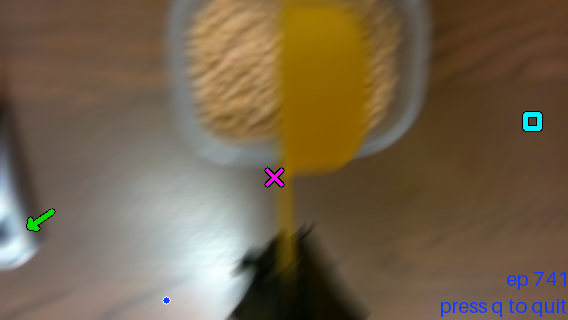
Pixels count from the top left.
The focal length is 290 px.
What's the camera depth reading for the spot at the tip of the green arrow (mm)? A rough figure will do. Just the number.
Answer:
246
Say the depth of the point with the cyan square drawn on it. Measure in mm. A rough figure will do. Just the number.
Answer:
298
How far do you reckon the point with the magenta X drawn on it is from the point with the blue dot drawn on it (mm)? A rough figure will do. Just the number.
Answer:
172
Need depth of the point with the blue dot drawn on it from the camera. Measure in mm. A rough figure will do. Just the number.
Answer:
296
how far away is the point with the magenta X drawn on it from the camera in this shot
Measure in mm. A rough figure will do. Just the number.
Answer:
275
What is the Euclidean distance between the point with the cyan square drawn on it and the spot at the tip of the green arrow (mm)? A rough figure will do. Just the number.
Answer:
493
